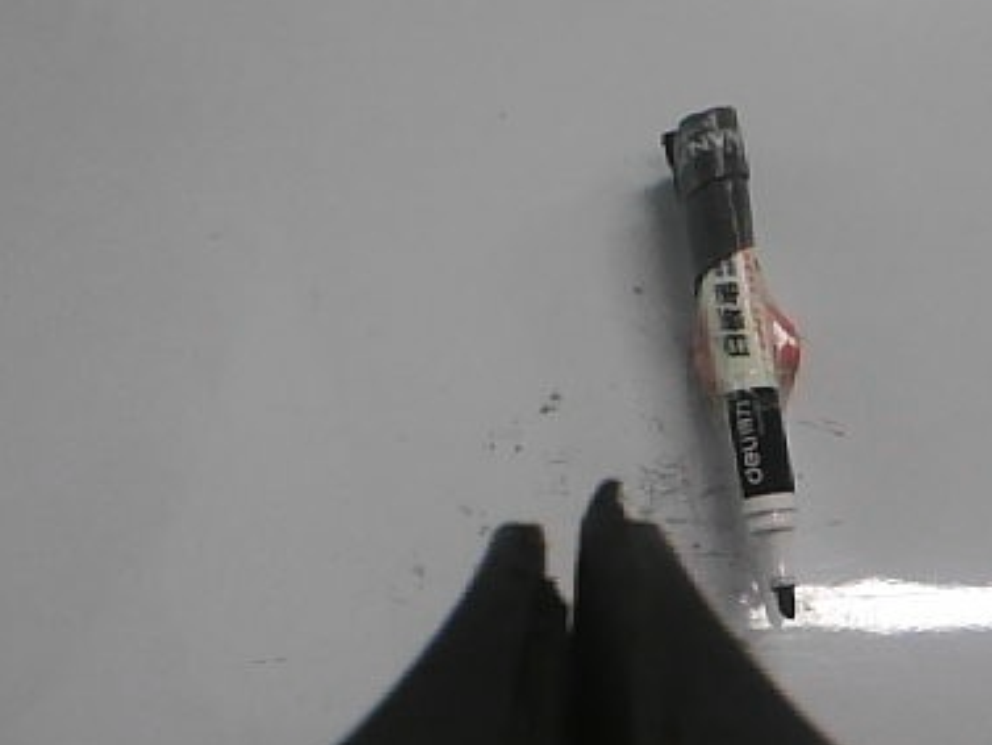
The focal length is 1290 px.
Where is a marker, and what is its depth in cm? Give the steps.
Pixel: (748, 340)
Endpoints: (683, 119), (794, 520)
Size in pixels = sqrt((794 - 683)**2 + (520 - 119)**2) = 416 px
Actual size ~ 11.2 cm
Distance = focal length * actual size / size in pixels = 1290 * 11.2 / 416 = 34.7 cm
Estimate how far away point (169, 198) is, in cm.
38.8
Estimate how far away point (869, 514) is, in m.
0.351
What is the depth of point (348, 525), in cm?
35.9
